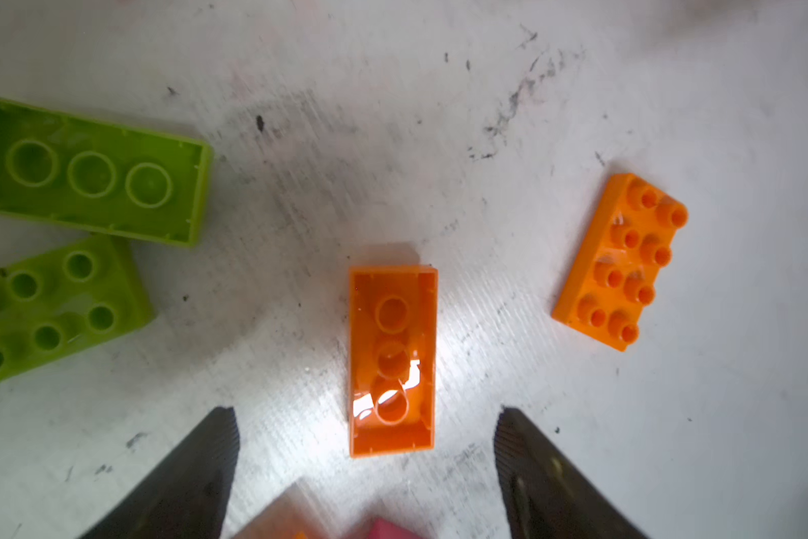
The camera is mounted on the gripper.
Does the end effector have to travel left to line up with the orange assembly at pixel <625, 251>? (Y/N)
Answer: N
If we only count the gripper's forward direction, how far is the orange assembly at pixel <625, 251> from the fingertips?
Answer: 0.056 meters
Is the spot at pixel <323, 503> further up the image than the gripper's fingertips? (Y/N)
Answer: N
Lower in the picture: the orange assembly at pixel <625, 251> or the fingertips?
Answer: the fingertips
